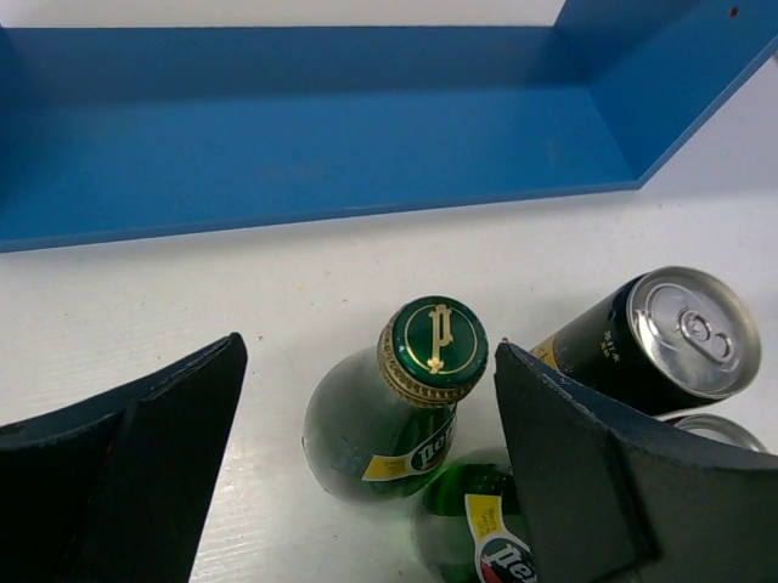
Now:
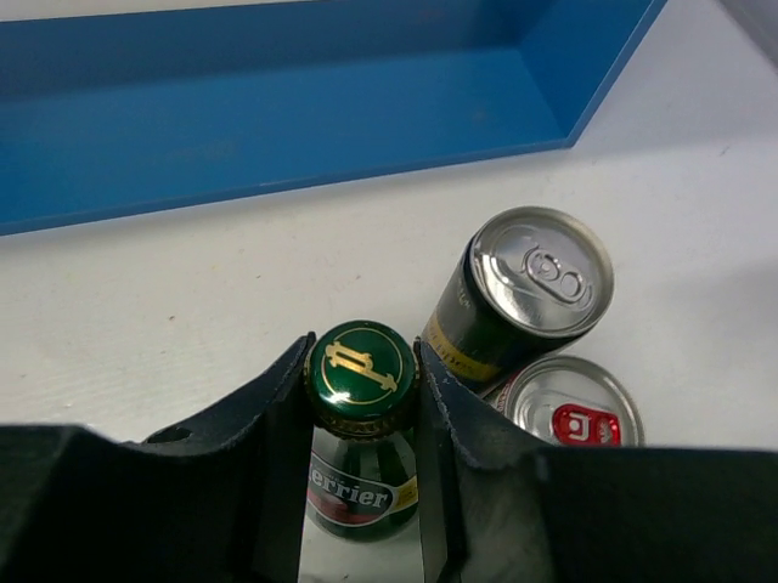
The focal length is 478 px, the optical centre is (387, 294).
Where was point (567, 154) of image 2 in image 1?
[633, 196]
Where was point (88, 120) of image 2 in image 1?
[176, 132]
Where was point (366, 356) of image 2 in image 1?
moved
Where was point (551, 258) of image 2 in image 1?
[702, 319]
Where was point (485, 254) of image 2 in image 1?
[641, 310]
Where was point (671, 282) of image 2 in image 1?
hidden
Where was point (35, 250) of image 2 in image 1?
[125, 260]
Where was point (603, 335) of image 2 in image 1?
hidden
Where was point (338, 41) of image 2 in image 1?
[417, 69]
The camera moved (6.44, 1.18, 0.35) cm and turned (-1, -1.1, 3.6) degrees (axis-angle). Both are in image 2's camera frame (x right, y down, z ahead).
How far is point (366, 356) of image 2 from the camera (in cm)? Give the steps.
Same point in image 1: it moved, so can't triangulate
Depth: about 11.6 cm
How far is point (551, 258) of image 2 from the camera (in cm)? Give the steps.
Same point in image 1: (702, 319)
Lens distortion: small
With the camera's turn undone = (702, 319) rotated by (1, 1.1, -3.6) degrees = (716, 291)
Parallax in x = 716 - 551 = 165 px
Pixels from centre = 716 - 387 = 329 px
Depth = (focal length * move right - pixels from centre * move ahead) / parallax = (478 * 6.44 - 329 * 0.35) / 165 = (3078.32 - 115.15) / 165 = 2963.17 / 165 = 18.0 cm
